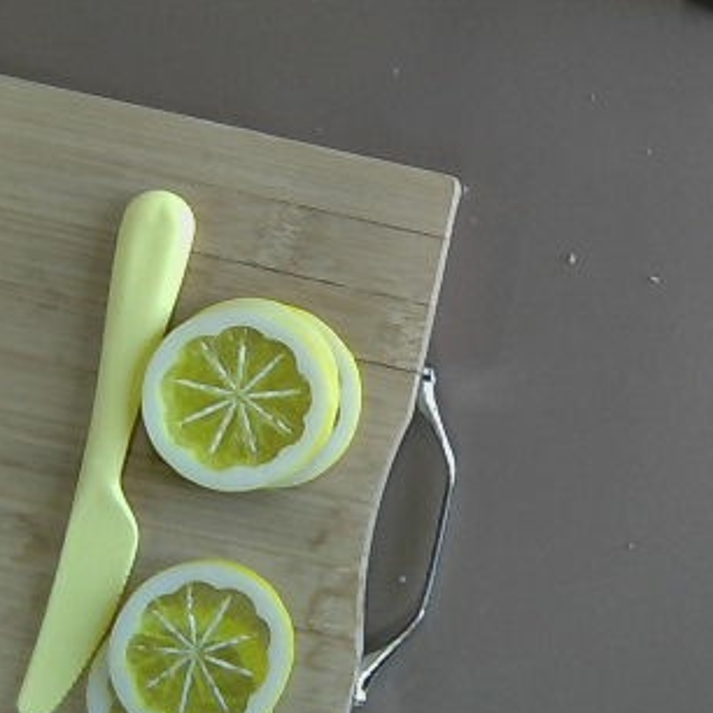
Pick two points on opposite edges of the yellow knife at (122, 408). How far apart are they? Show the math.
Real size ~ 16.8 cm
Edges: (60, 702), (169, 194)
Apparent size = sqrt((169 - 60)**2 + (702 - 194)**2) = 520 px
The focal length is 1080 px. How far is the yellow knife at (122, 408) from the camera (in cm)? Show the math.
Distance from the camera = focal length * real size / apparent size = 1080 * 16.8 / 520 = 34.9 cm
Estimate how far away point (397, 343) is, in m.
0.349
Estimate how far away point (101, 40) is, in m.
0.361
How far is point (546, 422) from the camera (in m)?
0.368
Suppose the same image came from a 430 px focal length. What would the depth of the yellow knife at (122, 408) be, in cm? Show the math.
Distance from the camera = focal length * real size / apparent size = 430 * 16.8 / 520 = 13.9 cm
